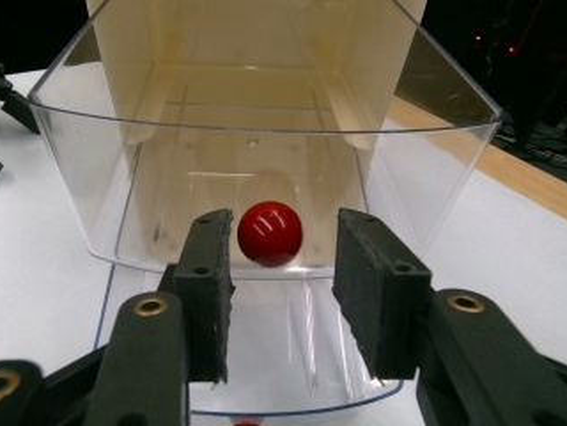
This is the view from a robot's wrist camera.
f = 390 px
Which object has the greater depth, the spot at pixel (46, 370) or the red knob at (271, 233)?
Answer:
The spot at pixel (46, 370).
how far between the red knob at (271, 233) and the spot at pixel (7, 260)
Answer:
9.0 inches.
Can you tell how far the spot at pixel (7, 260) is from the camera?
Answer:
9.5 inches.
